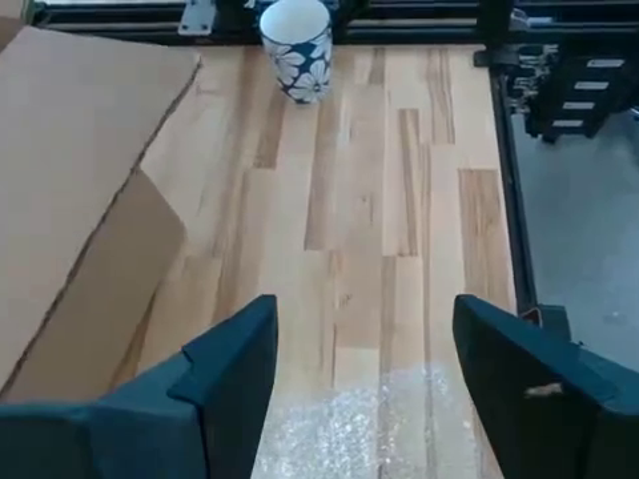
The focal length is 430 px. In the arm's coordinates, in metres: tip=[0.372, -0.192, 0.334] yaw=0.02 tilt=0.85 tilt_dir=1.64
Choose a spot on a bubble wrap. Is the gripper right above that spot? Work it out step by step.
Bubble wrap: pixel (390, 431)
Where the gripper would land: (363, 435)
Gap right in the image ≈ 0.026 m
Gap up in the image ≈ 0.002 m
Image right, in the arm's axes = (cos(yaw), sin(yaw)) = (cos(0.02), sin(0.02)) = (1.000, 0.020)
Image up, in the arm's axes = (-sin(yaw), cos(yaw)) = (-0.020, 1.000)
Move = gap right · image right + gap up · image up = 0.026 · (1.000, 0.020) + 0.002 · (-0.020, 1.000) = (0.026, 0.003) m
Target = tip + move = (0.372, -0.192) + (0.026, 0.003) = (0.398, -0.189) m
Length of the move = √(0.026² + 0.003²) = 0.026 m
Lined up (within 0.02 m)? 0.026 ≥ 0.02, so no
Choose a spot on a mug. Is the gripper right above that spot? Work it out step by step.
Mug: pixel (305, 44)
Where the gripper would land: (363, 435)
Gap right in the image ≈ -0.050 m
Gap up in the image ≈ 0.390 m
Image right, in the arm's axes = (cos(yaw), sin(yaw)) = (cos(0.02), sin(0.02)) = (1.000, 0.020)
Image up, in the arm's axes = (-sin(yaw), cos(yaw)) = (-0.020, 1.000)
Move = gap right · image right + gap up · image up = -0.050 · (1.000, 0.020) + 0.390 · (-0.020, 1.000) = (-0.058, 0.389) m
Target = tip + move = (0.372, -0.192) + (-0.058, 0.389) = (0.314, 0.197) m
Length of the move = √((-0.058)² + 0.389²) = 0.393 m
Lined up (within 0.02 m)? 0.393 ≥ 0.02, so no
